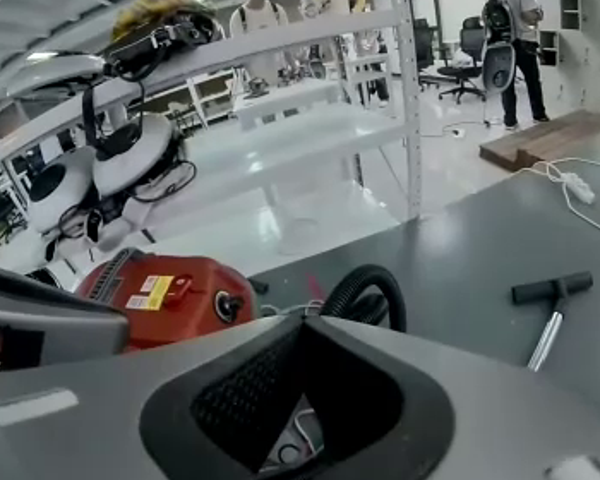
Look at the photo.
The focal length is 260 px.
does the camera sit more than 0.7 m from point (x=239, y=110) yep
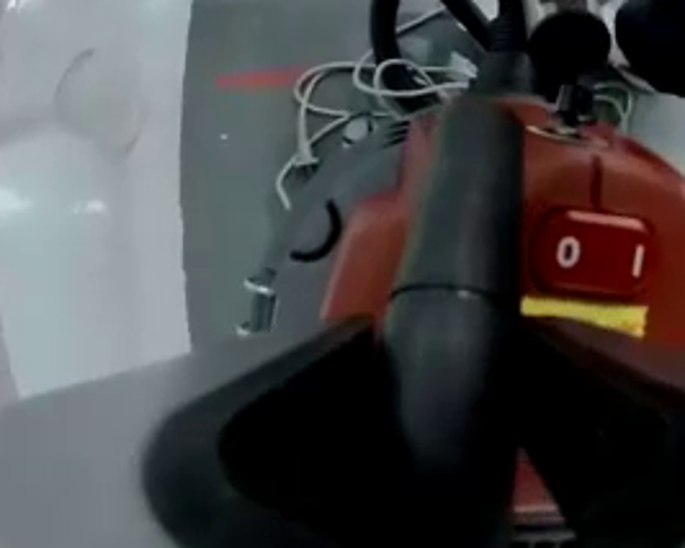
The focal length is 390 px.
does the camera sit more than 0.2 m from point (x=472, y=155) nope
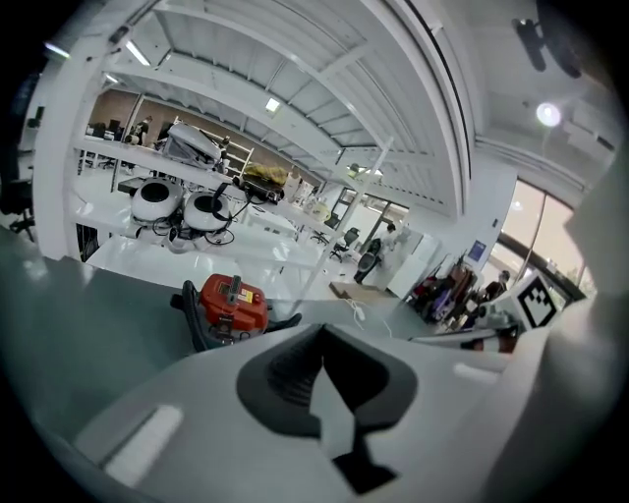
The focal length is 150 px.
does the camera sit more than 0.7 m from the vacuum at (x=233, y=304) nope
